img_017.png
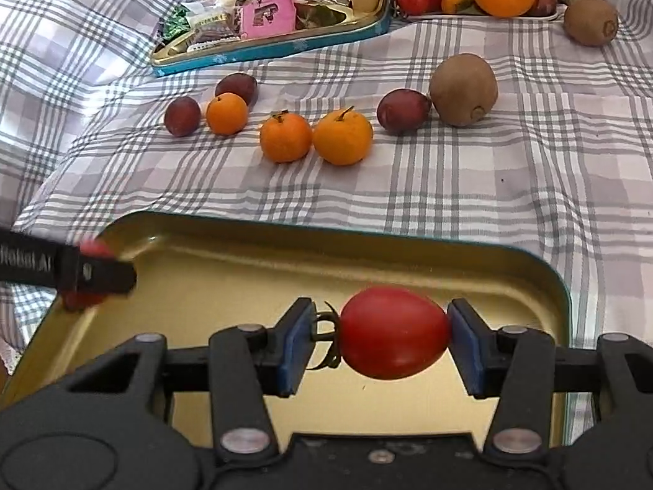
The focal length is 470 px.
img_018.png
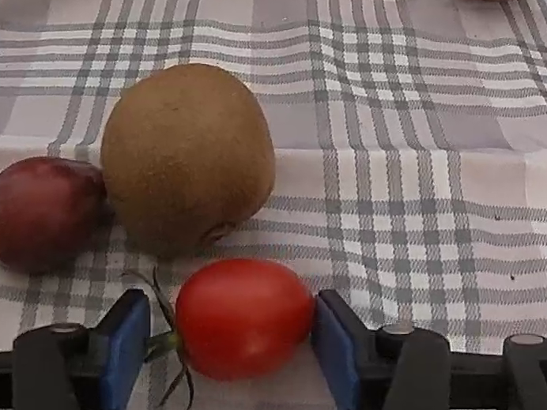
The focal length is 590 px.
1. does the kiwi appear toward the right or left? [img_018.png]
Left.
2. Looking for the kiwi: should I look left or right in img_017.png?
Right.
